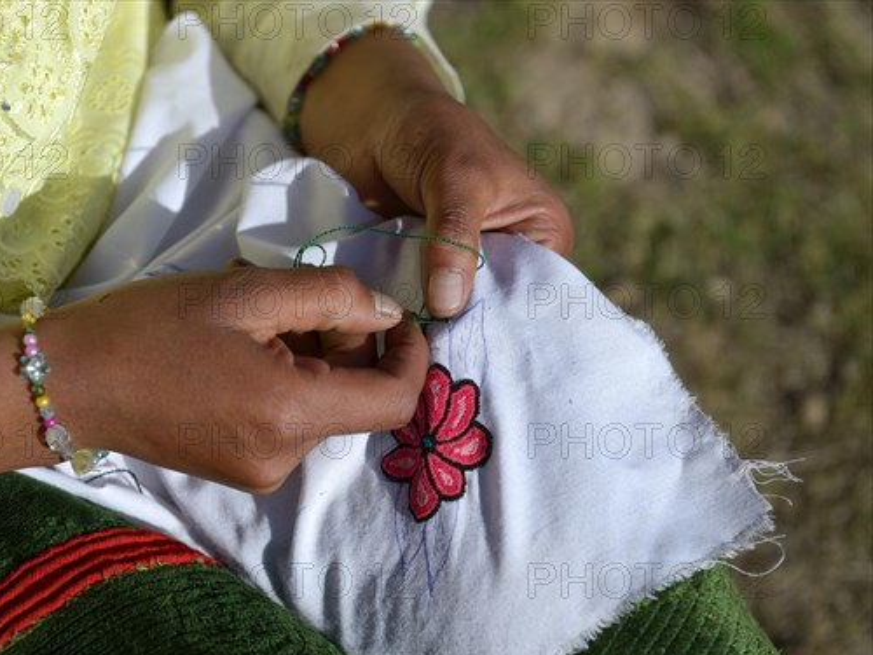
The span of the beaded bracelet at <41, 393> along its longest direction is 6.0 cm.
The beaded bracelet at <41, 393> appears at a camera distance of 53.1 cm.
